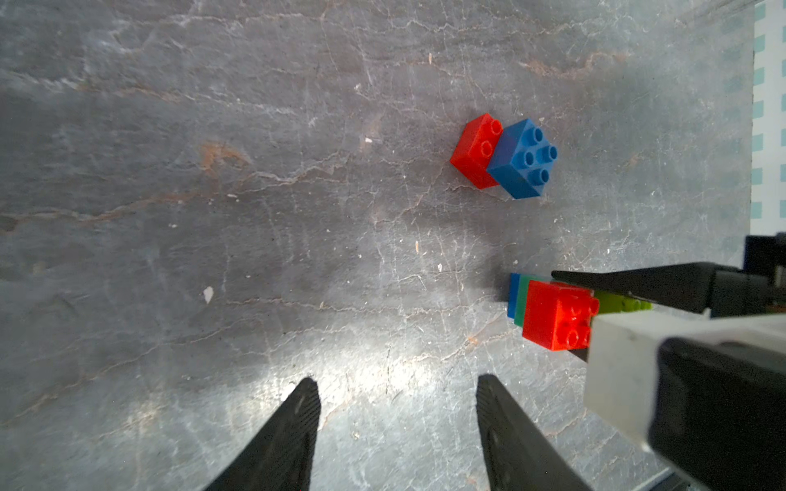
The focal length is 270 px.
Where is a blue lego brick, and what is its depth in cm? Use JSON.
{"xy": [525, 154], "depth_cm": 15.6}
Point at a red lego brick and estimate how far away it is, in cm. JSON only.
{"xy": [473, 152], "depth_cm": 16.9}
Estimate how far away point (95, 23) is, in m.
0.107
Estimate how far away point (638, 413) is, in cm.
7.7
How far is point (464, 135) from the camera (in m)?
0.184
